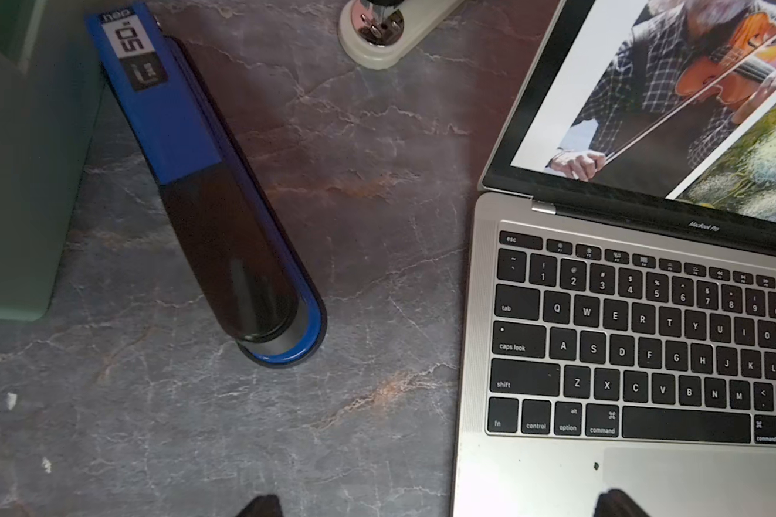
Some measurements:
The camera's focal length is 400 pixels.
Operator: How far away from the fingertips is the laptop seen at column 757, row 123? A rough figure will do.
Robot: 21 cm
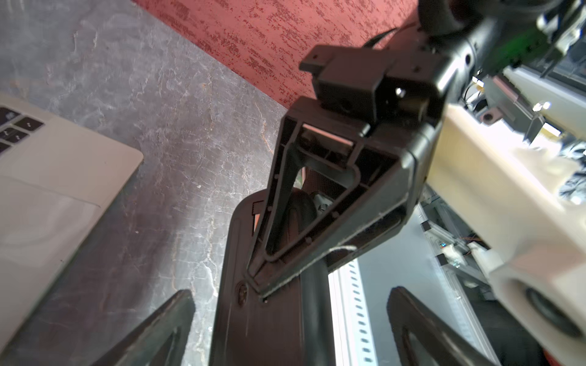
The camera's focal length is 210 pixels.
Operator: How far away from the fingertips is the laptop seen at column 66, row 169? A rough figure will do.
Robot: 27 cm
